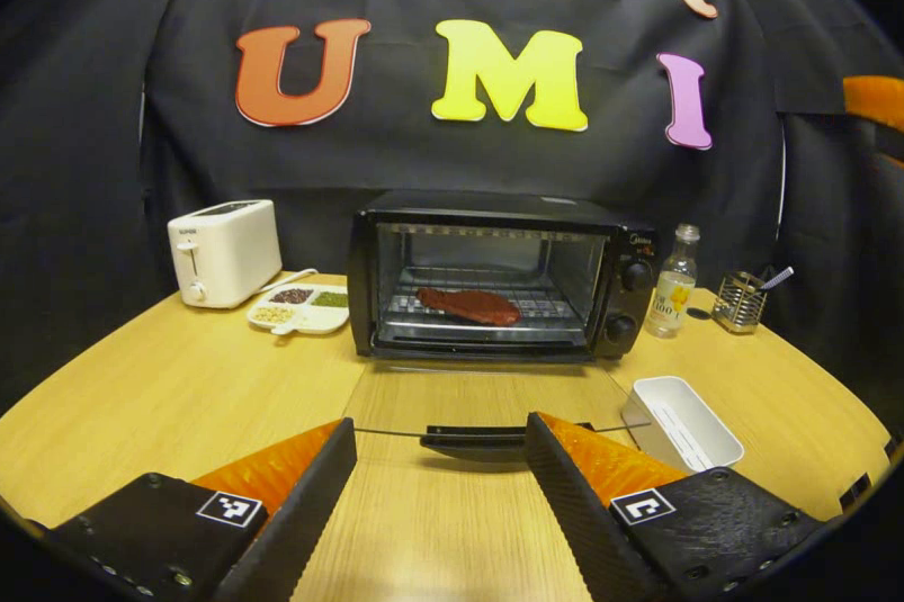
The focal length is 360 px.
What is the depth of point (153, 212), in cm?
62.9
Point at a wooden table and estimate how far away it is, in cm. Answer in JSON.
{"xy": [177, 398], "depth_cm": 28.3}
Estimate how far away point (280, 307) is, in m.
0.491
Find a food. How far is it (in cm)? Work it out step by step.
Pixel: (468, 305)
Edge pixels: (419, 289), (521, 318)
Apparent span = sqrt((521 - 419)^2 + (318 - 289)^2) = 106 px
Physical span: about 13.2 cm
Distance = focal length * physical span / apparent span = 360 * 13.2 / 106 = 44.8 cm
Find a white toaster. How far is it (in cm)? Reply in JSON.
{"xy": [223, 252], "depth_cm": 45.2}
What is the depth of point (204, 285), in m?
0.453
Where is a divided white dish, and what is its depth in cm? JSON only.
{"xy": [298, 307], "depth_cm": 49.5}
